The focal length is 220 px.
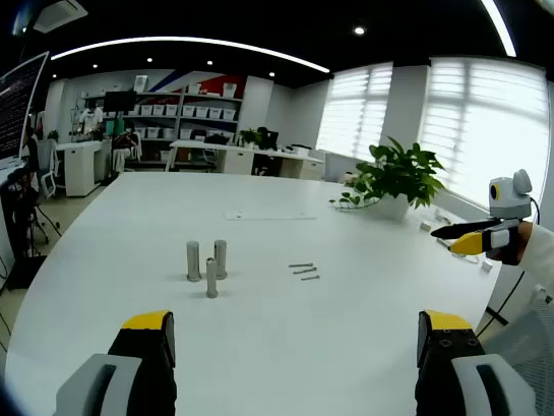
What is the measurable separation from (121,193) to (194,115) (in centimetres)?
474.9

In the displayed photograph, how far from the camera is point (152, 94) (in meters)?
4.040

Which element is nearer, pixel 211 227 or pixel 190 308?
pixel 190 308

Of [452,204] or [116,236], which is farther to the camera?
[452,204]

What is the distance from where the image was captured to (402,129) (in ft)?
7.980

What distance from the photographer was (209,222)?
0.537 meters

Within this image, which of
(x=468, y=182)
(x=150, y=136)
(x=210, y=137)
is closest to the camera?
(x=468, y=182)

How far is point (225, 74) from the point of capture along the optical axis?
4.692 meters

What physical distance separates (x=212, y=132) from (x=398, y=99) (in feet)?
13.445

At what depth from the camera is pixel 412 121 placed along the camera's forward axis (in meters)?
2.280

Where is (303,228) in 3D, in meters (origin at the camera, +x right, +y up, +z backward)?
(0.074, -0.057, -0.599)

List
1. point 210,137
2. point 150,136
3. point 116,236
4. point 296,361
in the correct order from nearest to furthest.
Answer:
point 296,361 < point 116,236 < point 210,137 < point 150,136

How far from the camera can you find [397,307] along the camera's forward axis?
0.313 m

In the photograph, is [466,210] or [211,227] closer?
[211,227]

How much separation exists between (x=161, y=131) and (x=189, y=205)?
496.7 centimetres

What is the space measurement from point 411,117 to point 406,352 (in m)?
2.983

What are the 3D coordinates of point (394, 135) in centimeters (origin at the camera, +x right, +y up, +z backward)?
(160.8, 102.9, -253.9)

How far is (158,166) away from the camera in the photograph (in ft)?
14.945

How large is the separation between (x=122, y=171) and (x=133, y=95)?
4.559ft

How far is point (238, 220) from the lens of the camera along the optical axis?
579mm

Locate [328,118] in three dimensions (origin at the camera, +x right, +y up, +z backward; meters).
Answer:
(1.025, 1.836, -4.026)

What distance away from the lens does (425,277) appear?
16.70 inches

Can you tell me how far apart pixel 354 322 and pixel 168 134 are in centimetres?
543.8
